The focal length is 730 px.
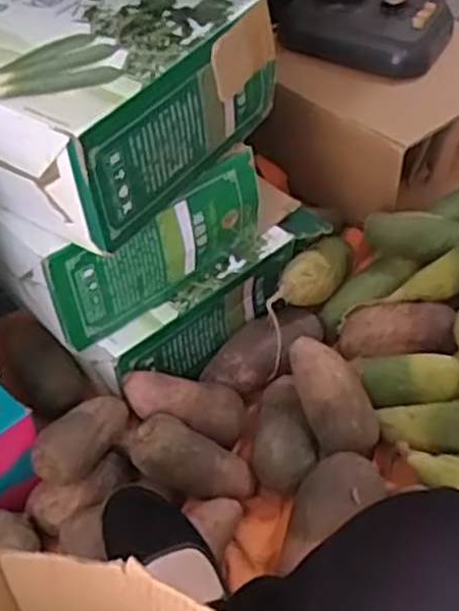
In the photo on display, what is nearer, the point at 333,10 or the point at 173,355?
the point at 173,355

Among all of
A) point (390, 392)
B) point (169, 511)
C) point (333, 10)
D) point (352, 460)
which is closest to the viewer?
point (169, 511)

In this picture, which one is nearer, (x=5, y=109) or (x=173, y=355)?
(x=5, y=109)

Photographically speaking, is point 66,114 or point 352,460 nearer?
point 66,114

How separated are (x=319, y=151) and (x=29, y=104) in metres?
0.626

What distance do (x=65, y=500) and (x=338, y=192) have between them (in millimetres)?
684

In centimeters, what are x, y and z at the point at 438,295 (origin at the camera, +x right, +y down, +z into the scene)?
(26.6, -1.3, 93.4)

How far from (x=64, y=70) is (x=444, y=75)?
666mm

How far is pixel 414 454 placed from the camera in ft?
2.585

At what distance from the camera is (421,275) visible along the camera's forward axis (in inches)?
36.66

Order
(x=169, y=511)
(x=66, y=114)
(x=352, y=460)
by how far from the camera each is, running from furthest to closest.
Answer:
(x=352, y=460), (x=169, y=511), (x=66, y=114)

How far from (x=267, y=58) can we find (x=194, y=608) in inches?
22.62

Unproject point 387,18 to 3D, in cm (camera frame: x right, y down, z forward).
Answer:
(23.9, -43.6, 110.9)

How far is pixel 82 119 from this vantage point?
587 millimetres

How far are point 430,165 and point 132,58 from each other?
65.9cm

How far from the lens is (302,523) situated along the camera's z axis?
71.6 centimetres

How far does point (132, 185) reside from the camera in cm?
65.6

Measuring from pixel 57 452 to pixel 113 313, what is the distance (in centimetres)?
15.7

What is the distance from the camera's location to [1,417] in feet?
2.356

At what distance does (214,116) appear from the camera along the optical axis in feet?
2.361

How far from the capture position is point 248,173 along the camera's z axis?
816 millimetres

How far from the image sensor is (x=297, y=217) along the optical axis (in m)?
0.947

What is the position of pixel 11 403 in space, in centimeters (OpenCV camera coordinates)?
(-21.8, 9.8, 72.8)
